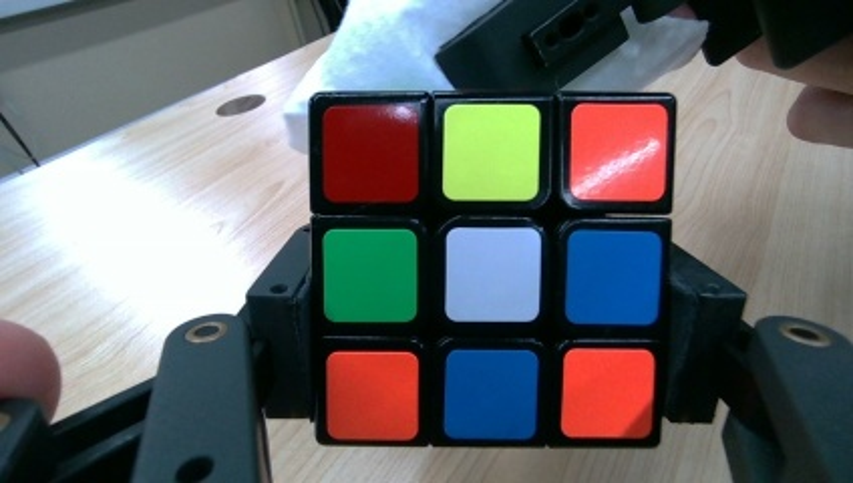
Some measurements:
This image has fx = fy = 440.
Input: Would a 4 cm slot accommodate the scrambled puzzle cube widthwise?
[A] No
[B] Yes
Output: A
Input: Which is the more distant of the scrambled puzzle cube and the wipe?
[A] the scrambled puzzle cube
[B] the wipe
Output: B
